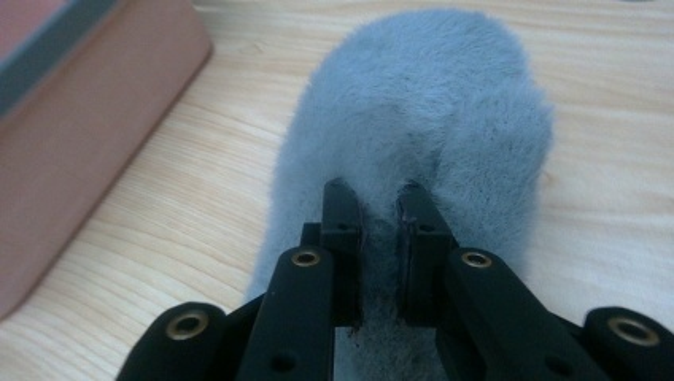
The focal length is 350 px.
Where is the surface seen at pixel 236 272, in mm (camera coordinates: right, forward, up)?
(-53, 181, -43)

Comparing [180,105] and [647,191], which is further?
[180,105]

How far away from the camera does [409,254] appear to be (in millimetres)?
75

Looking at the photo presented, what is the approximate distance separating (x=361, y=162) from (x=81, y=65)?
0.183m

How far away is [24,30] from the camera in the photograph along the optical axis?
0.303 meters

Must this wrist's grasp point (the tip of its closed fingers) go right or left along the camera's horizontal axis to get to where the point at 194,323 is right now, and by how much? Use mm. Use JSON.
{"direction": "left", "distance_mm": 32}

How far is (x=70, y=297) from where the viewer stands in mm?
194

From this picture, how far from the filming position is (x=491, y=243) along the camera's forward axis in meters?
0.093

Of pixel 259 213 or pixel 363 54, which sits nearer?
pixel 363 54

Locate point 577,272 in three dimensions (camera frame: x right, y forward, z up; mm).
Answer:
(103, 147, -35)

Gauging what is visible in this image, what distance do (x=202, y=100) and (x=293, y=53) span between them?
7.6cm

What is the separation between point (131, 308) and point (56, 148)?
3.81 inches

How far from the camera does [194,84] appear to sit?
263 mm

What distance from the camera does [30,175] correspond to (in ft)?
0.591

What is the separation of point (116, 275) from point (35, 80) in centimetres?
10.8

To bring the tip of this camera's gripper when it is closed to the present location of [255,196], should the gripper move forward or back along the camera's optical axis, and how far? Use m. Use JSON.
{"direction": "forward", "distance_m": 0.090}

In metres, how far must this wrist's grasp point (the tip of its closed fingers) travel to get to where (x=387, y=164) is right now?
0.026

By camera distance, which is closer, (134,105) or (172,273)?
(172,273)

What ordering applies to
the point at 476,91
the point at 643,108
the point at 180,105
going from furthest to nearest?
the point at 180,105, the point at 643,108, the point at 476,91

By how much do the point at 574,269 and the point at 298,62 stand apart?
209mm

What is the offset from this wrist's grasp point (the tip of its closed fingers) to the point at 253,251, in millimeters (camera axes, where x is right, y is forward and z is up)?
(-53, 72, -26)

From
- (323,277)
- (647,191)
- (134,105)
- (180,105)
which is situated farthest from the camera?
(180,105)

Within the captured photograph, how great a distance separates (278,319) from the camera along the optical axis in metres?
0.055

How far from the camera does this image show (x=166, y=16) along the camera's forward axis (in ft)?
0.740

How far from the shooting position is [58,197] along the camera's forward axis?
0.196m

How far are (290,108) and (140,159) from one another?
10.9cm

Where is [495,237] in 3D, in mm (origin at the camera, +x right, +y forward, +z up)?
(43, 93, -13)
